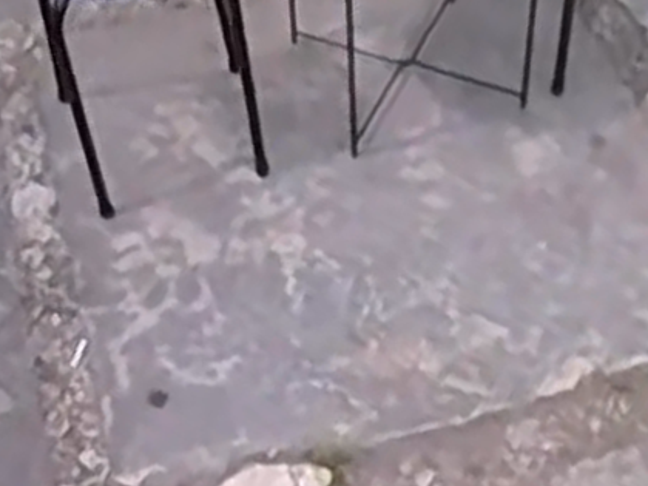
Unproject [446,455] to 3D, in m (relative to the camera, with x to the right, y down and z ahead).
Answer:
(0.171, 0.293, 1.684)

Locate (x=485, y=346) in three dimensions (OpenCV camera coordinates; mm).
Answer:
(236, 150, 1760)

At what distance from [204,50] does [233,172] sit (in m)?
0.347

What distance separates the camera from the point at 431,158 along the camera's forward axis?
2.025 metres

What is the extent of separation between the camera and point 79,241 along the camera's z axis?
6.348 ft

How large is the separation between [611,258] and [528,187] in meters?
0.197

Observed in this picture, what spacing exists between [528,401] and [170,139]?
0.769 metres

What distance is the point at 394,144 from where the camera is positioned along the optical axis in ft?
6.692

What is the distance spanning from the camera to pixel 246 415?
1.739m

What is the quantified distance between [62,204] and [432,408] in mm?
702

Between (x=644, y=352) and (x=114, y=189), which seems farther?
(x=114, y=189)

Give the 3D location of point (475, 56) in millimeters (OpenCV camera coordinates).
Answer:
(275, -337, 2146)

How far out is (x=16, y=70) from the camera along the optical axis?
2.148m

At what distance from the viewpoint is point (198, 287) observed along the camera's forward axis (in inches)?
73.58

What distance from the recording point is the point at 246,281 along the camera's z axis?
1872mm

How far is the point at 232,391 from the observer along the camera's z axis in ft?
5.772

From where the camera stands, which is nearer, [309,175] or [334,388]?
[334,388]

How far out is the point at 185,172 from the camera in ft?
6.633

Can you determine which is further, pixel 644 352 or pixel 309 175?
pixel 309 175

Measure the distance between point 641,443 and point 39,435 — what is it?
83.7 cm

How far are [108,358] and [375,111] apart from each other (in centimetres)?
63.3
